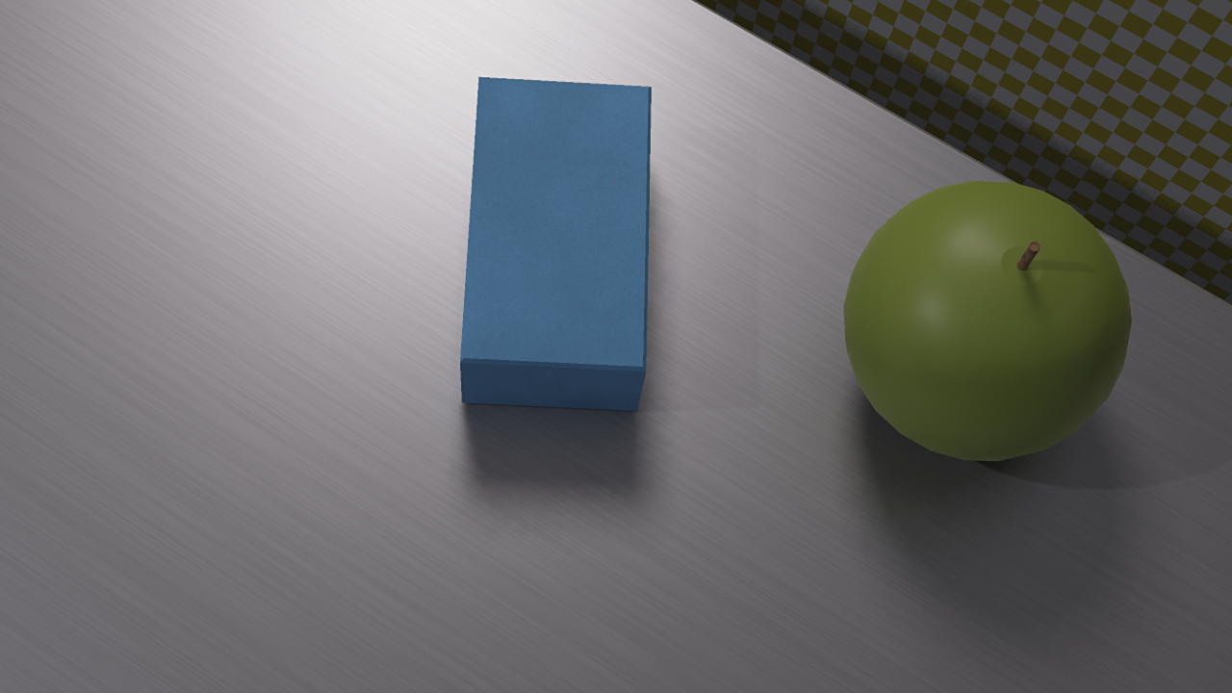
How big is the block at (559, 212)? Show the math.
Actual span ≈ 8.5 cm
Edge pixels: (551, 406), (566, 81)
Span in pixels = √((566 − 551)² + (406 − 81)²) = 325 px
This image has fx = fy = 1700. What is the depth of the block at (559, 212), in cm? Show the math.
Depth = focal length × actual span / span in pixels = 1700 × 8.5 / 325 = 44.5 cm
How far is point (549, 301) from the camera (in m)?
0.42
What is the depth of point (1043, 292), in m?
0.39
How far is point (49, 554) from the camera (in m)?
0.41
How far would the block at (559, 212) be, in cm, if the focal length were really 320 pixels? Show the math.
Depth = focal length × actual span / span in pixels = 320 × 8.5 / 325 = 8.4 cm
